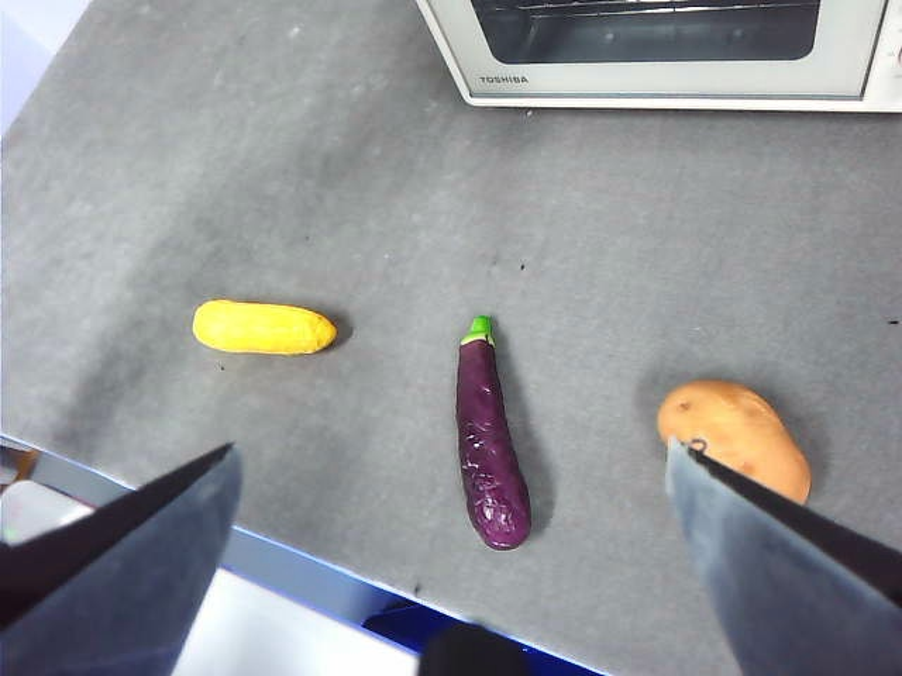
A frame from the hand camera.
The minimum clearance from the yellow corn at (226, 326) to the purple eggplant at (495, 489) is 4.4 in.
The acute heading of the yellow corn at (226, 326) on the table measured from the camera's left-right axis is 10°.
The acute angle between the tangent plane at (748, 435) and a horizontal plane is 7°.
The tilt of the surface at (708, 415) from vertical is 75°.
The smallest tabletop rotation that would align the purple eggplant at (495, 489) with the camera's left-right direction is 79°.
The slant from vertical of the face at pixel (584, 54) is 3°.
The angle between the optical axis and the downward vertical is 30°.
